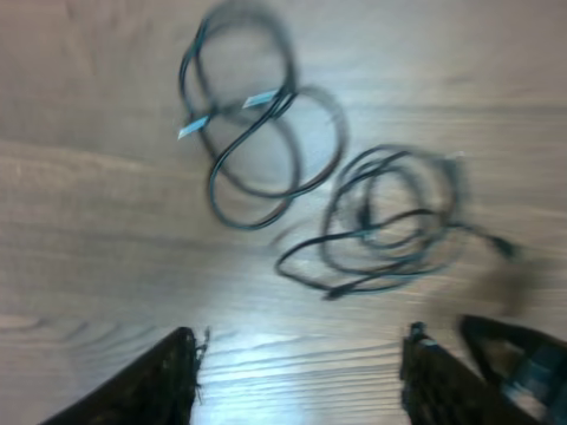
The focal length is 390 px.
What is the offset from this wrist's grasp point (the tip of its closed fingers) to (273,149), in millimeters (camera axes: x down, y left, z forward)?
(-94, 14, 274)

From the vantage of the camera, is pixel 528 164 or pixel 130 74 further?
pixel 528 164

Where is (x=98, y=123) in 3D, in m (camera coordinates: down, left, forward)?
(-0.080, 0.165, 0.353)

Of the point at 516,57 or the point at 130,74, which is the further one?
the point at 516,57

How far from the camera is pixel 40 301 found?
1.227 feet

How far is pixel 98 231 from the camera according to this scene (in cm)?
36.8

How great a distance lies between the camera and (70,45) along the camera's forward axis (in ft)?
1.121

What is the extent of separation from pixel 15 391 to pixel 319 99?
1.340ft

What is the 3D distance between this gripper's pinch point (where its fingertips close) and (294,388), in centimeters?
35.2

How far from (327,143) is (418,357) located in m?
0.303

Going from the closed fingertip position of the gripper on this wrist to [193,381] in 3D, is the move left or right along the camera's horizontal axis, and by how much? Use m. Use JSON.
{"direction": "left", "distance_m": 0.027}

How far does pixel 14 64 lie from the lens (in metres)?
0.341

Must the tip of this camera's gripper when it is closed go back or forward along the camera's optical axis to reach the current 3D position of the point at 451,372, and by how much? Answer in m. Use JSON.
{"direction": "back", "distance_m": 0.026}

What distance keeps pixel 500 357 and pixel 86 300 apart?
37.4 centimetres

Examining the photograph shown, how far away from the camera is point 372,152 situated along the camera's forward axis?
1.237 ft

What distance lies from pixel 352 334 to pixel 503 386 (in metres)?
0.155

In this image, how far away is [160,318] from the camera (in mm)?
386

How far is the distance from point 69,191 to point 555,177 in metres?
0.493

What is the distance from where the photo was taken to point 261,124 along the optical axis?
0.364 meters

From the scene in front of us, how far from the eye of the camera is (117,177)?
1.186 feet

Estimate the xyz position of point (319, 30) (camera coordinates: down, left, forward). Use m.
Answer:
(-0.170, -0.034, 0.355)

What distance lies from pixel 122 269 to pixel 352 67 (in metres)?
0.293

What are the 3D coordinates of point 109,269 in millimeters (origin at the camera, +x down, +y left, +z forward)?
(55, 165, 374)

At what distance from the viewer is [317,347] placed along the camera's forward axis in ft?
1.330
